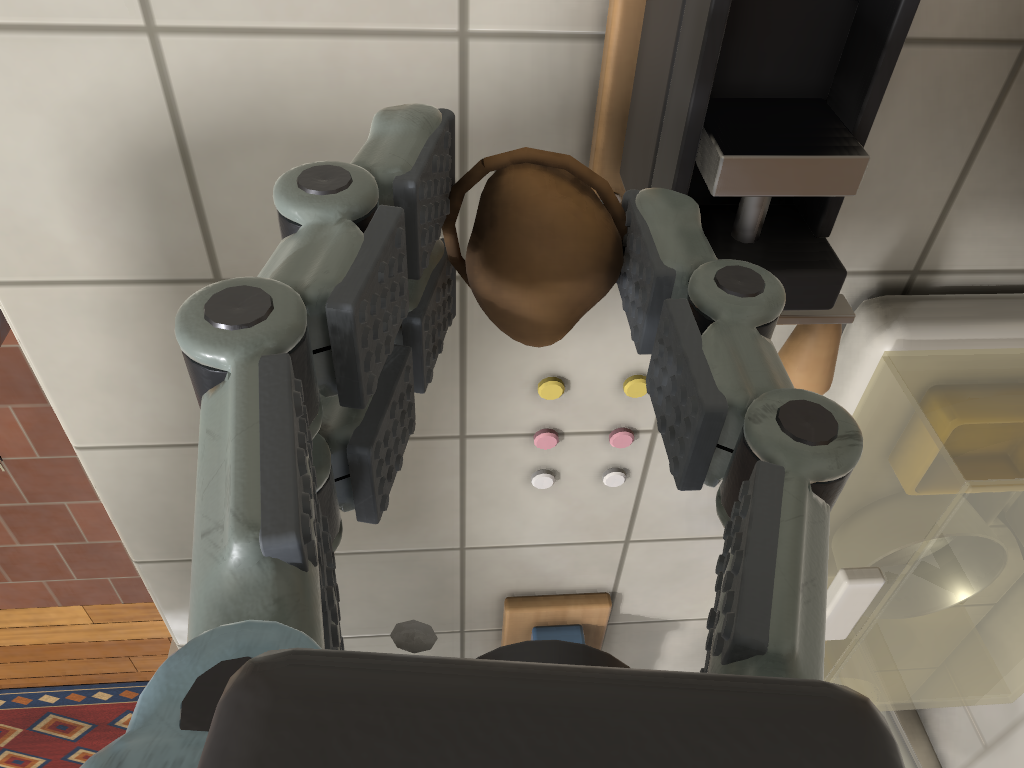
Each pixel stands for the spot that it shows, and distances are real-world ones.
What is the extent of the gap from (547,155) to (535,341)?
1.29 inches

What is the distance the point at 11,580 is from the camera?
6.583 feet

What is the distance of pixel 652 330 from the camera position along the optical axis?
13.3 centimetres

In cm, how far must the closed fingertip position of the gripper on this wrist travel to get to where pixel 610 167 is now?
15.7

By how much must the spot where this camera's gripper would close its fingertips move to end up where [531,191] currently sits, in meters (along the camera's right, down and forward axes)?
(-0.001, -0.007, -0.015)

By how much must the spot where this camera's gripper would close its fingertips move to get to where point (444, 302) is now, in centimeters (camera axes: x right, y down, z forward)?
(-1.7, 0.9, 0.6)

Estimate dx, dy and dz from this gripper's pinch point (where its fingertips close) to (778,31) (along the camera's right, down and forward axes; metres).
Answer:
(0.068, -0.071, 0.070)

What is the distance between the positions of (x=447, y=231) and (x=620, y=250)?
0.103 feet

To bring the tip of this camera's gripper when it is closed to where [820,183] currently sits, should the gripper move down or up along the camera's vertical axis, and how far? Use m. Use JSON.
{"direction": "up", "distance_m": 0.028}

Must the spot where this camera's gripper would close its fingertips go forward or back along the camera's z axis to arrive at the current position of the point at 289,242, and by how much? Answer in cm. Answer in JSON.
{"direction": "back", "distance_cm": 3.5}

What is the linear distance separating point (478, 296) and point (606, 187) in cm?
3.0

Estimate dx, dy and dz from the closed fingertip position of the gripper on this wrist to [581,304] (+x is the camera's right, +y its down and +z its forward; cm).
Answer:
(0.8, 1.0, -0.3)

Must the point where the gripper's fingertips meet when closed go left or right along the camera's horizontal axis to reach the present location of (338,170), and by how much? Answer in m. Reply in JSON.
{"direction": "left", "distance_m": 0.029}

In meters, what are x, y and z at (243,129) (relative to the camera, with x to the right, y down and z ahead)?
(-0.095, -0.090, 0.278)

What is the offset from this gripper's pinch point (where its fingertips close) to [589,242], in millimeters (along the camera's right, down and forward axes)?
(9, 1, -12)

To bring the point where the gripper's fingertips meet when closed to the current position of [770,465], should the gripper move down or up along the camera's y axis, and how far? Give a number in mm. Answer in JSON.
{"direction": "down", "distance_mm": 35}

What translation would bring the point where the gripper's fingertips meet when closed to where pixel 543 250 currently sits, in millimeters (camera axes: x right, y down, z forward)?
(1, 2, -12)

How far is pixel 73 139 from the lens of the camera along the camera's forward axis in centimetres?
27.6

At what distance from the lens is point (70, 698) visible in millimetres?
2463

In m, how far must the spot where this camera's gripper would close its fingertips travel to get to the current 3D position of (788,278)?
0.112
